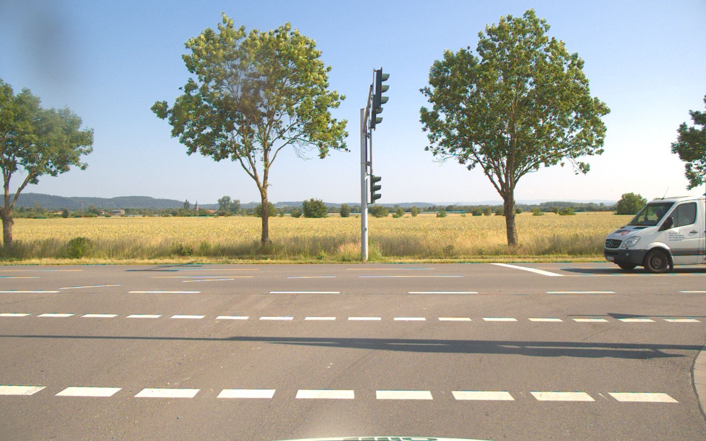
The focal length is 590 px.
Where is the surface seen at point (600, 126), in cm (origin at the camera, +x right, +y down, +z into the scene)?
(1343, -479, 3303)

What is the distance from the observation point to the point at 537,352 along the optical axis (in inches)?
267

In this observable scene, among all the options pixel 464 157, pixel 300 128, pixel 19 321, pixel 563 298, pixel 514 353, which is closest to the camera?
pixel 514 353

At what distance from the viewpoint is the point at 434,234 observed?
40444mm

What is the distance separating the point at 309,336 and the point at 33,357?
3.19 metres

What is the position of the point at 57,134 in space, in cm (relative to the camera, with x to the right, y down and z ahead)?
(-1682, -439, 3309)

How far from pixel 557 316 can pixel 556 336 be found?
6.07ft

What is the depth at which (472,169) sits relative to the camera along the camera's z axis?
125ft

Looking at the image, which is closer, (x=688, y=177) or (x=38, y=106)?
(x=38, y=106)

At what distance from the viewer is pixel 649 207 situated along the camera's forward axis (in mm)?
19518

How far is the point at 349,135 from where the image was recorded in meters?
34.2

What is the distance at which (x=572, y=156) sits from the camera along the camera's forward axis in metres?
30.0

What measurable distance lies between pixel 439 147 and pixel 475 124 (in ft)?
12.2

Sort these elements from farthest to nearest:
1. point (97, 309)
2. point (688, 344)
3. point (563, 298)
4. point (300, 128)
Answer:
point (300, 128), point (563, 298), point (97, 309), point (688, 344)

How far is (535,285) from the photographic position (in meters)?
14.3

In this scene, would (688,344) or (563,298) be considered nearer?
(688,344)

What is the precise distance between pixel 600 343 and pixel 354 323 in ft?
11.1

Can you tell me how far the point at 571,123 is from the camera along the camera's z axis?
105ft

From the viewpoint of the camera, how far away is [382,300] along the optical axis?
1131 cm

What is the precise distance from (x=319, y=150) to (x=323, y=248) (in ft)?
17.8

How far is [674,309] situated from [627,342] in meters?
3.38

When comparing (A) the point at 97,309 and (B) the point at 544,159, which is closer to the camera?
(A) the point at 97,309

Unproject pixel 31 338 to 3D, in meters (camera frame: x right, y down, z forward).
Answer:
(-4.10, 1.45, 7.43)
